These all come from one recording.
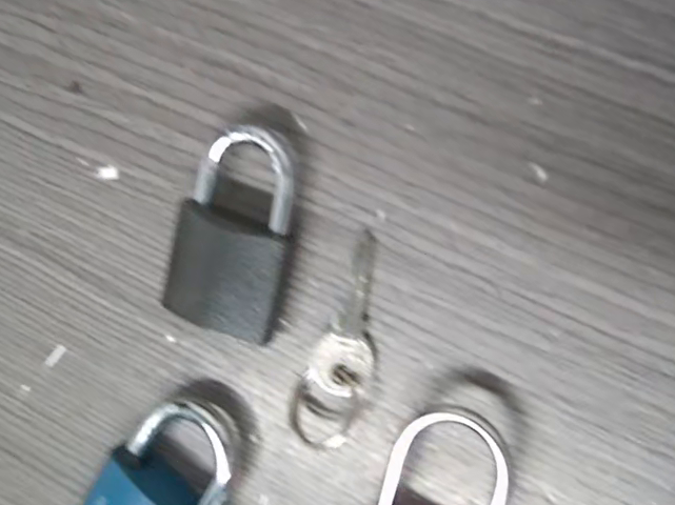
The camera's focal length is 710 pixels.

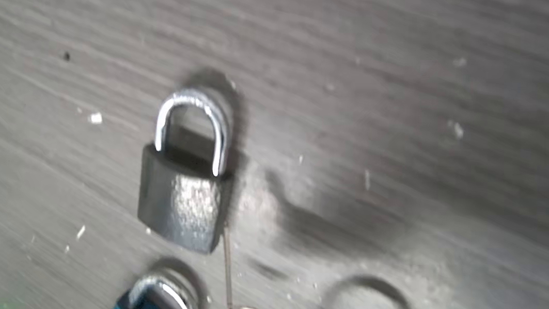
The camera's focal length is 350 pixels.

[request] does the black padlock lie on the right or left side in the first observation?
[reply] left
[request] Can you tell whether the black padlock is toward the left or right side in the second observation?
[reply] left
